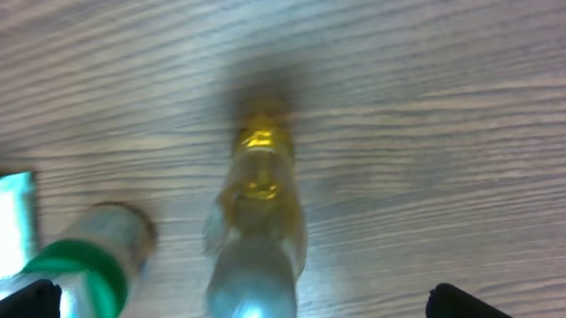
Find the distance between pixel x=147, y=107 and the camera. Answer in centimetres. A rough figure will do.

~26 centimetres

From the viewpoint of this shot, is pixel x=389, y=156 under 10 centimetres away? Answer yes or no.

No

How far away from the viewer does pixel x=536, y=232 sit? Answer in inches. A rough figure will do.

~12 inches

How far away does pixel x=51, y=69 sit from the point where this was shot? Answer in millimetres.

~249 millimetres

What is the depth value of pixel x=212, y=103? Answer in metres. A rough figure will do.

~0.26 metres

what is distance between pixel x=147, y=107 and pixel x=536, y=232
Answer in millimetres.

~314 millimetres

